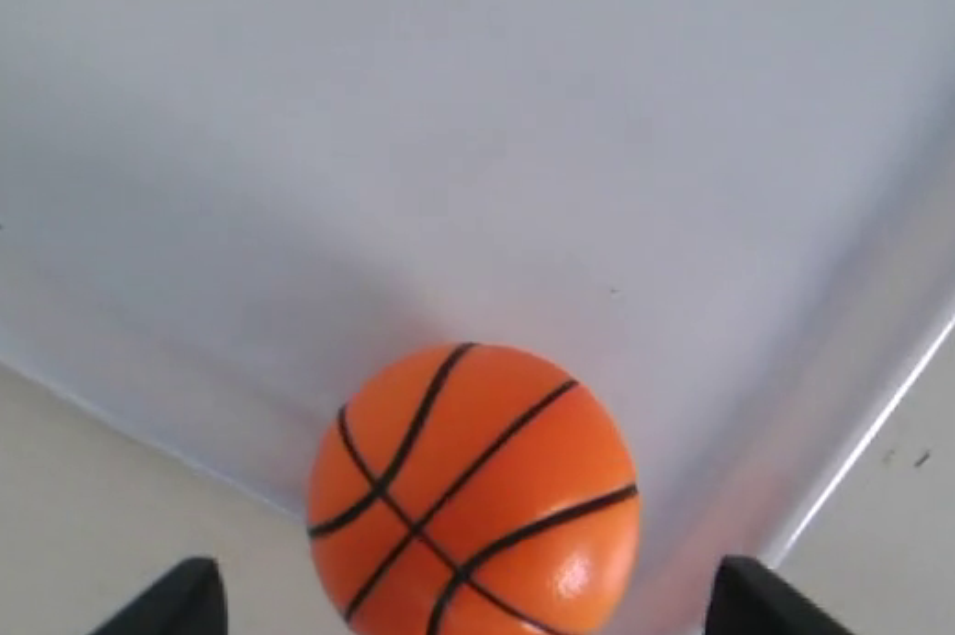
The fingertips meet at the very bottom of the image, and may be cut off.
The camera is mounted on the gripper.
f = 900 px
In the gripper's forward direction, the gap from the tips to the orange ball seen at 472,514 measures two centimetres.
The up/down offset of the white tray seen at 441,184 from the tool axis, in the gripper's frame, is five centimetres up.
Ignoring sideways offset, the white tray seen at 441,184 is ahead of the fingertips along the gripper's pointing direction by nine centimetres.
